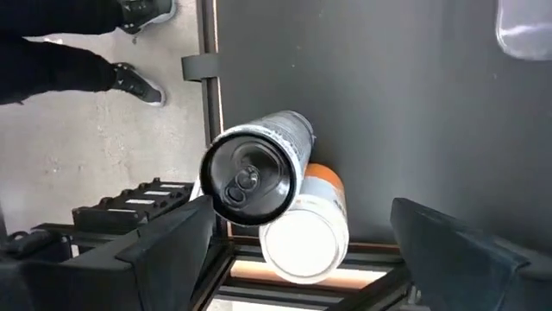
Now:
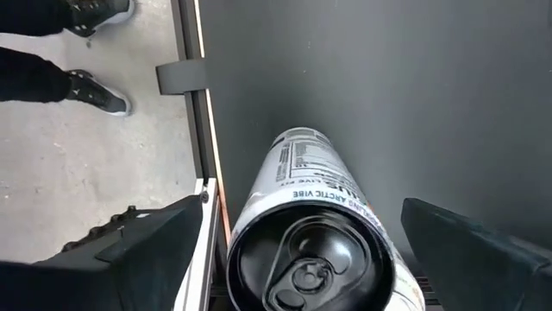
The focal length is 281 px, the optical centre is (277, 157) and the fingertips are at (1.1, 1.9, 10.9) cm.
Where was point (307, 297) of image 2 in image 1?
[247, 193]
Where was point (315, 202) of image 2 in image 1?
[254, 132]
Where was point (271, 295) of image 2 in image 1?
[225, 190]
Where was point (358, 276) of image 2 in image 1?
[276, 183]
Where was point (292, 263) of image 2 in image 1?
[239, 170]
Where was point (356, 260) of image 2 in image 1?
[275, 173]
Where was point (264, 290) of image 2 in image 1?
[222, 187]
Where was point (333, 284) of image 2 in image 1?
[263, 186]
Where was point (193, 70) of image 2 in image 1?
[209, 62]
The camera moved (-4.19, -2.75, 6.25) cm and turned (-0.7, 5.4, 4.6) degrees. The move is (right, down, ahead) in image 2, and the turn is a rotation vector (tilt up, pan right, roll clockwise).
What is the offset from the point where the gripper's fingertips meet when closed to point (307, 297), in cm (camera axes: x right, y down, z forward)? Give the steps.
Same point in image 1: (247, 193)
Lens distortion: small
Without the rotation = (247, 193) rotated by (0.7, -5.4, -4.6) degrees = (223, 193)
Disparity in y = 193 − 297 = -104 px
Pixels from centre = 193 − 157 = 36 px
Depth = (focal length × move down − pixels from centre × move ahead) / disparity = (281 × (-2.75) − 36 × 6.25) / (-104) = (-772.75 − 225) / (-104) = -997.75 / (-104) = 9.6 cm
Right of the camera = (x − centre x) × depth / focal length = (307 − 277) × 9.6 / 281 = 1.0 cm
Down from the camera = (y − centre y) × depth / focal length = (297 − 157) × 9.6 / 281 = 4.8 cm
Offset = (right, down, depth) − fingertips = (1.0, 4.8, 9.6) − (1.1, 1.9, 10.9) = (-0.1, 2.9, -1.3) cm
Would closing now pinch that exact spot? no
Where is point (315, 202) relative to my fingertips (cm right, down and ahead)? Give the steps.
Same point in image 1: (254, 132)
Lens distortion: small
Without the rotation = (254, 132) rotated by (0.7, -5.4, -4.6) degrees = (225, 131)
Disparity in x = 225 − 315 = -90 px
Pixels from centre = 225 − 277 = -52 px
Depth = (focal length × move right − pixels from centre × move ahead) / disparity = (281 × (-4.19) − (-52) × 6.25) / (-90) = (-1177.39 − (-325)) / (-90) = -852.39 / (-90) = 9.5 cm
Right of the camera = (x − centre x) × depth / focal length = (315 − 277) × 9.5 / 281 = 1.3 cm
Down from the camera = (y − centre y) × depth / focal length = (202 − 157) × 9.5 / 281 = 1.5 cm
Offset = (right, down, depth) − fingertips = (1.3, 1.5, 9.5) − (1.1, 1.9, 10.9) = (0.2, -0.4, -1.4) cm
Would closing now pinch that exact spot? yes
